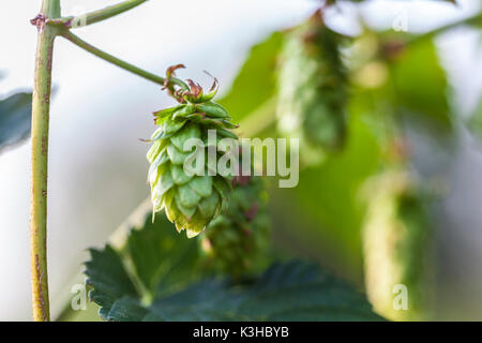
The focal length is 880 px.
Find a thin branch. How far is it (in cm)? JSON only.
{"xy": [120, 61], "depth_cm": 19.4}
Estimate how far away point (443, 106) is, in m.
0.415
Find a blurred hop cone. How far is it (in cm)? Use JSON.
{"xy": [313, 89], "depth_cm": 30.5}
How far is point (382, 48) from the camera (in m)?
0.354
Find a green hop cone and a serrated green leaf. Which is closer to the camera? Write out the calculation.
Green hop cone: at (175, 153), depth ≈ 20.0 cm
Serrated green leaf: at (244, 298), depth ≈ 25.0 cm
Comparison: 20.0 < 25.0
Closer to the camera: green hop cone
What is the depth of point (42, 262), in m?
0.183
